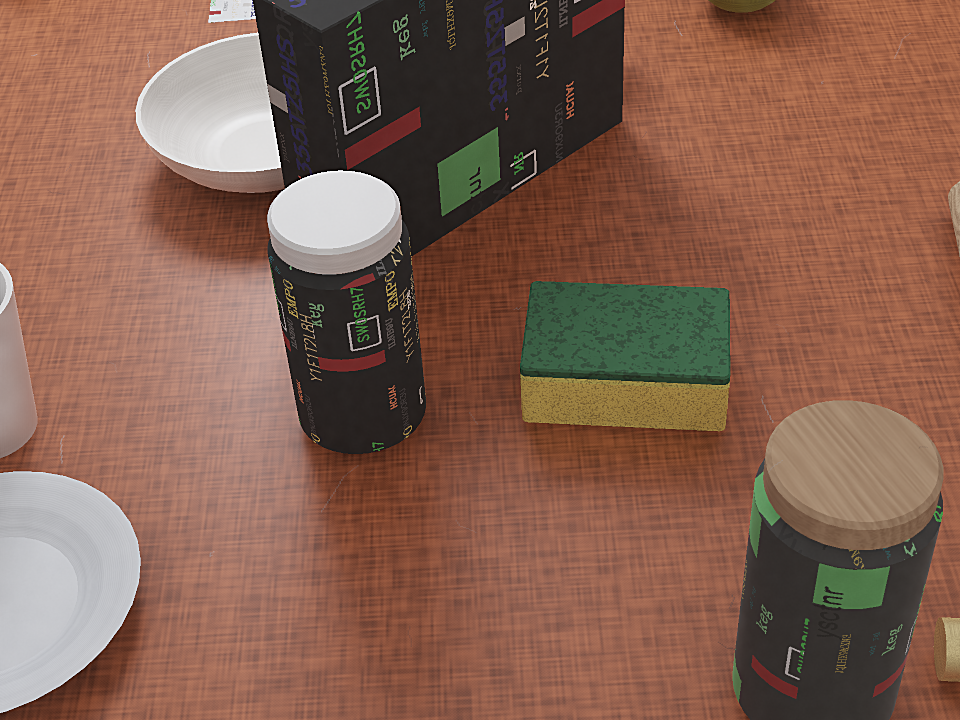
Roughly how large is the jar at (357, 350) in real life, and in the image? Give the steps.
Actual size: about 14.0 cm
Endpoints: (324, 172), (376, 450)
Size in pixels = sqrt((376 - 324)^2 + (450 - 172)^2) = 283 px
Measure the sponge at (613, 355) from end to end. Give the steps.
Actual size: about 10.1 cm
Endpoints: (522, 352), (729, 359)
Size in pixels = sqrt((729 - 522)^2 + (359 - 352)^2) = 207 px
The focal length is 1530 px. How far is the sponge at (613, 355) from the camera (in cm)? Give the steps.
Distance = focal length * actual size / size in pixels = 1530 * 10.1 / 207 = 74.7 cm
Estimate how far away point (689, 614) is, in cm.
68.3
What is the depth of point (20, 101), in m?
1.002
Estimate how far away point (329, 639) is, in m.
0.682
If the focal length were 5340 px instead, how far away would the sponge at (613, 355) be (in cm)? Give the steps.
Distance = focal length * actual size / size in pixels = 5340 * 10.1 / 207 = 260.6 cm
